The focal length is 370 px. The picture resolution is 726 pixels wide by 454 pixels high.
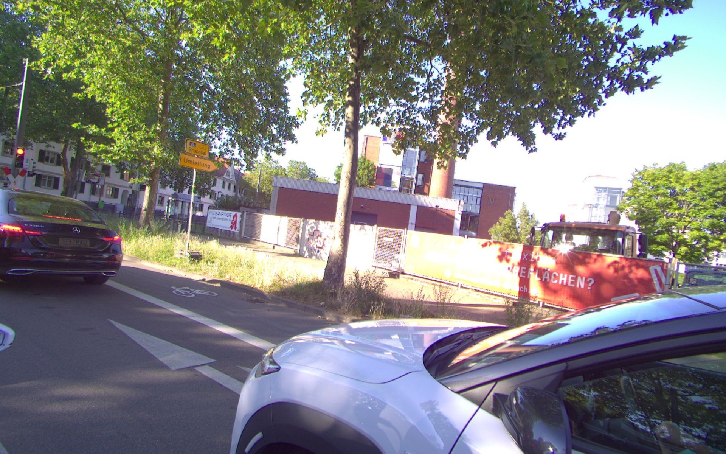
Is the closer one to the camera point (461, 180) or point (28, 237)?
point (28, 237)

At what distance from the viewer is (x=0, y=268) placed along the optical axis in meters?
5.02

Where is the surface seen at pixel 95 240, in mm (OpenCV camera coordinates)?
(-4217, 51, 5851)

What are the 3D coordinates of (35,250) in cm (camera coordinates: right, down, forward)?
(-464, 18, 527)

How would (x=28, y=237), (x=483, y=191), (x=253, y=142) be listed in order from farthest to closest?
(x=483, y=191) → (x=253, y=142) → (x=28, y=237)

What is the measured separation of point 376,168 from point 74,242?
58.9m

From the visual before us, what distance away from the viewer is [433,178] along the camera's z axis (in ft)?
181

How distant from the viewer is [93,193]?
5335 cm

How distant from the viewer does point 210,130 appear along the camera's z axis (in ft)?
60.9

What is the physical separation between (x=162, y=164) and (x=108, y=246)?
1100 centimetres

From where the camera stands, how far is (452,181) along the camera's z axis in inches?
2168

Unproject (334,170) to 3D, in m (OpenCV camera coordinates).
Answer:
(-4.57, -9.61, 56.21)

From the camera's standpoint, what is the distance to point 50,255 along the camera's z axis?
17.5ft

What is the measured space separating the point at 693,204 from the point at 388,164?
1413 inches

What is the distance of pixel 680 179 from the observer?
24979 millimetres

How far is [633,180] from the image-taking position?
26.4 m

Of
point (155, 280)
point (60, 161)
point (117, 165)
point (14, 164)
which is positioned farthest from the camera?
point (60, 161)

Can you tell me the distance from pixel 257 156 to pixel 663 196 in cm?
2776

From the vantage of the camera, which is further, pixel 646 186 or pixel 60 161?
pixel 60 161

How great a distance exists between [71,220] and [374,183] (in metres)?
47.5

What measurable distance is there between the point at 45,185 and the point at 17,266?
56.2 m

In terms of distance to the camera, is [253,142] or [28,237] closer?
[28,237]

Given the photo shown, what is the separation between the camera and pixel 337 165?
54780 mm
